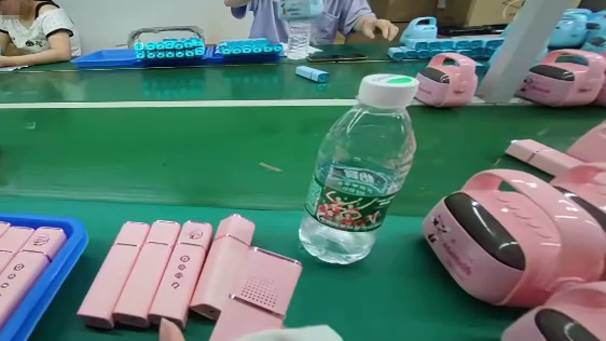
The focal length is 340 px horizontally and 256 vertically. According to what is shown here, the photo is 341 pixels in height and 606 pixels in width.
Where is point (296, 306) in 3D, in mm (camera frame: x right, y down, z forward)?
(-12, 158, 338)

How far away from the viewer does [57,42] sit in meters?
1.049

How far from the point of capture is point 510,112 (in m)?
0.871

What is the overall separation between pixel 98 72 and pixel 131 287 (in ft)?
3.649

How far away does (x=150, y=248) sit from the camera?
1.009 ft

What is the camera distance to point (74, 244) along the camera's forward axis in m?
0.281

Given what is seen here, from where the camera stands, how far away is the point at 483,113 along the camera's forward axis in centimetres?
86.1

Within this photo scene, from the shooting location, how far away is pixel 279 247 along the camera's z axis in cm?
38.1

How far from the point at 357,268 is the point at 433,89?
0.544 meters

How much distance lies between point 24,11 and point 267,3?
967 millimetres

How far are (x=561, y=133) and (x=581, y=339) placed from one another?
29.38 inches

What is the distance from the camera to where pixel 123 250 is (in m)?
0.298

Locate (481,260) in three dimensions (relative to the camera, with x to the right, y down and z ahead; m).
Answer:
(0.122, 0.087, 0.336)

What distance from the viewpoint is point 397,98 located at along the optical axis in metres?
0.248

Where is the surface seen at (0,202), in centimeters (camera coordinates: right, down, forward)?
(-38.8, 6.5, 35.1)

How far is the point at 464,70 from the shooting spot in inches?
28.73
